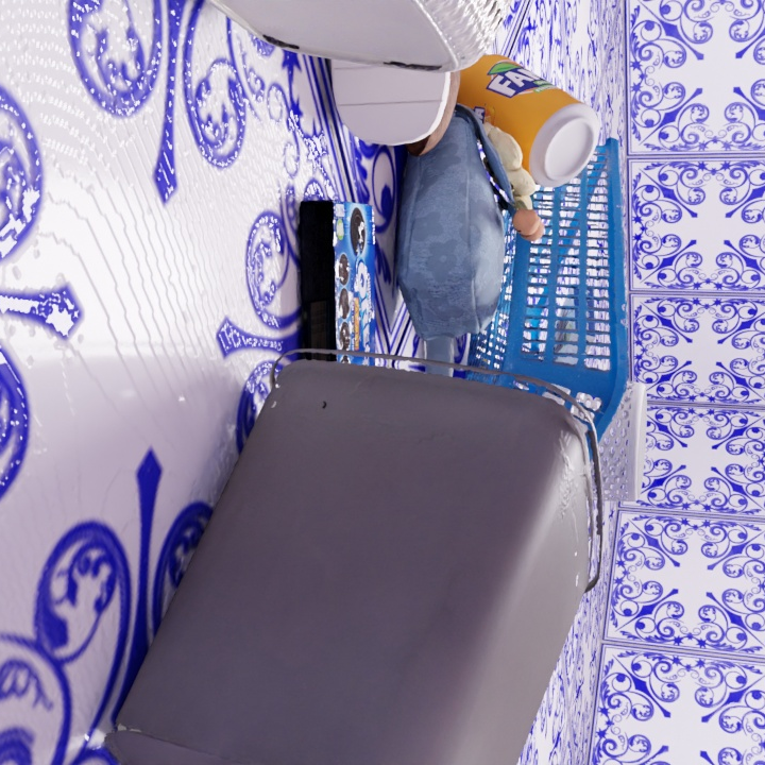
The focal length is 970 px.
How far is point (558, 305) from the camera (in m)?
0.868
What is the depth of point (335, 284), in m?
0.633
